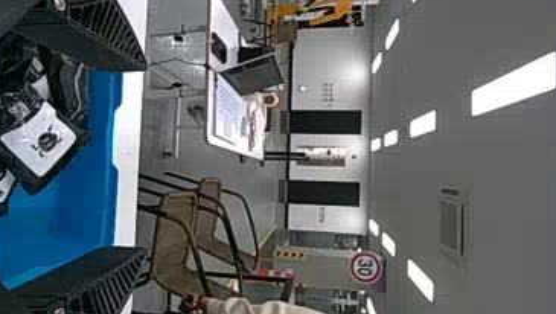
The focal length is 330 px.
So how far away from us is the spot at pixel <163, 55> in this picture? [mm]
Estimated at 2350 mm.
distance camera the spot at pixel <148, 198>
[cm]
I'd say 216.0 cm.
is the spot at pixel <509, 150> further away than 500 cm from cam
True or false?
false
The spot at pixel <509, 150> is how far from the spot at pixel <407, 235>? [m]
About 3.349 m.
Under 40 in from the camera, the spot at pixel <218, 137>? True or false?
false
